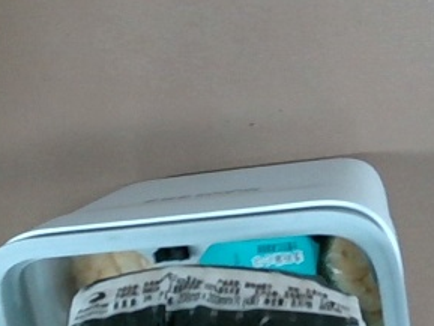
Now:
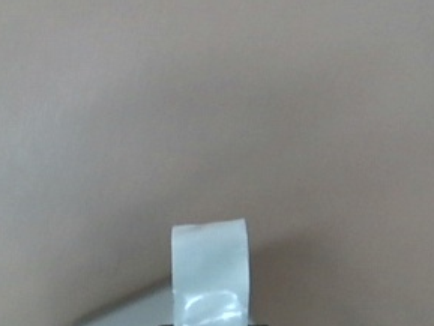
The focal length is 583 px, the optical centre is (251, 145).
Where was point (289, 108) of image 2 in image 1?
out of view
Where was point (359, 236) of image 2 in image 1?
out of view
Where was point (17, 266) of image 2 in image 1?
[134, 82]
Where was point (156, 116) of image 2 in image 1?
out of view
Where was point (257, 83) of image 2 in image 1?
out of view
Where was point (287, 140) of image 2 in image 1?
out of view
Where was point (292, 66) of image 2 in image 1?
out of view
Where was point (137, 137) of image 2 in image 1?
out of view
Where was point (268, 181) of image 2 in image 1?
out of view
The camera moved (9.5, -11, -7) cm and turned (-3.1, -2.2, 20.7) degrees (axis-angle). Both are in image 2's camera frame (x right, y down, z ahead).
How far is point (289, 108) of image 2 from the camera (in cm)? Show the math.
In image 1: out of view, so can't triangulate
Depth: about 32.7 cm
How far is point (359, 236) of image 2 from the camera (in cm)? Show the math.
In image 1: out of view, so can't triangulate
Depth: about 34.1 cm
